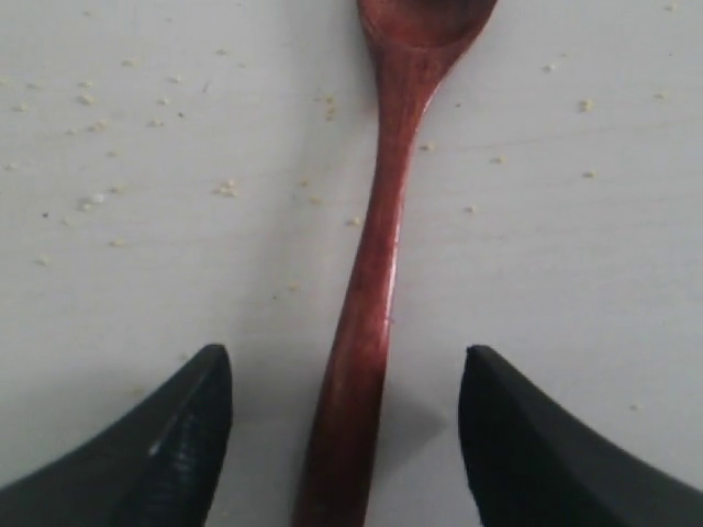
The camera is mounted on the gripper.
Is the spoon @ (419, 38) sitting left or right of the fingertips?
right
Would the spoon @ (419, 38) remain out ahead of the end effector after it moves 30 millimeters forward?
yes
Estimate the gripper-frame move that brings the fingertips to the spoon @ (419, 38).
21 millimeters right; 72 millimeters up; 62 millimeters forward
